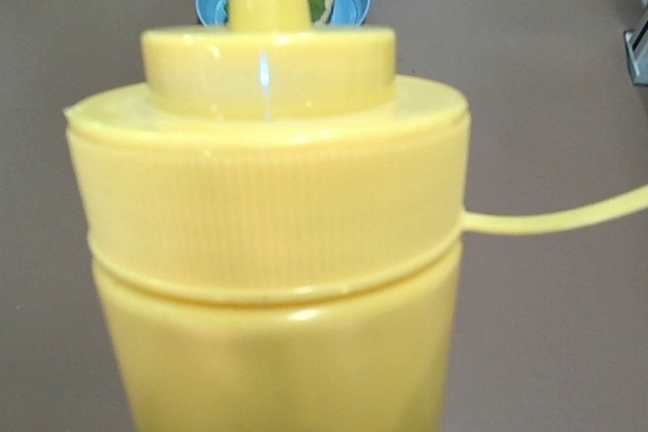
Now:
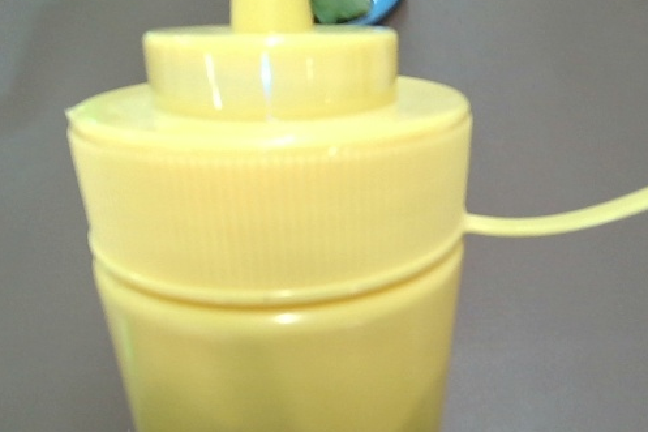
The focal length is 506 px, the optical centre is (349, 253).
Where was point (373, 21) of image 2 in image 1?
hidden
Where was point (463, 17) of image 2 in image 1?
[417, 67]
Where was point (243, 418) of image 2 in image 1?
moved
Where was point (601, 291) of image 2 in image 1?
[512, 386]
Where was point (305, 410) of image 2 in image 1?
moved
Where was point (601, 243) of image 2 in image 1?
[520, 332]
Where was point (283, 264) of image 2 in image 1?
moved
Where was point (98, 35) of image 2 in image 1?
[19, 8]
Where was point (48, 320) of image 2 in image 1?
out of view
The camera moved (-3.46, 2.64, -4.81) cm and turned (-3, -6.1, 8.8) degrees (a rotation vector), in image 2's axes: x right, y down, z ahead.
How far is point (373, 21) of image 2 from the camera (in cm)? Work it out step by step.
Same point in image 1: hidden, so can't triangulate
Depth ≈ 59.6 cm
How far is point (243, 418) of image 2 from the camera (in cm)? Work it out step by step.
Same point in image 1: it moved, so can't triangulate
Depth ≈ 7.1 cm
